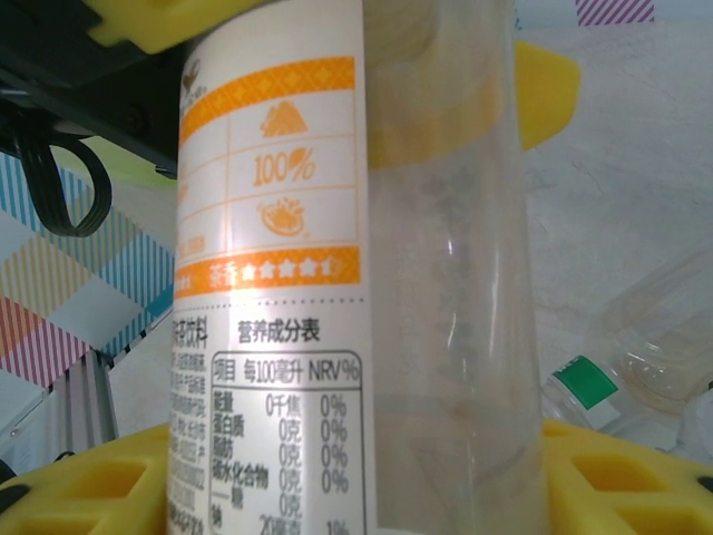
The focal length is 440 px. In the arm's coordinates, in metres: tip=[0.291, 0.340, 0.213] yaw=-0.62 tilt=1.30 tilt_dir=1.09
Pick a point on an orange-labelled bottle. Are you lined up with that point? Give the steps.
Orange-labelled bottle: pixel (279, 279)
Where the gripper would land if it went straight down: (358, 434)
Error right in the picture ~ 0.017 m (as if seen from straight overhead; perspective puts the point's pixel left of the landing spot)
Error up in the picture ~ -0.008 m (as if seen from straight overhead; perspective puts the point's pixel above the landing spot)
Picture right, in the arm's axes = (cos(yaw), sin(yaw)) = (cos(-0.62), sin(-0.62)) = (0.814, -0.581)
Picture up, in the arm's axes = (-sin(yaw), cos(yaw)) = (0.581, 0.814)
Move = error right * picture right + error up * picture up = 0.017 * (0.814, -0.581) + (-0.008) * (0.581, 0.814) = (0.009, -0.016) m
New position = tip + move = (0.291, 0.340) + (0.009, -0.016) = (0.300, 0.324) m
Distance to move = sqrt(0.009**2 + (-0.016)**2) = 0.018 m
Lined up (within 0.02 m)? 0.018 < 0.02, so yes
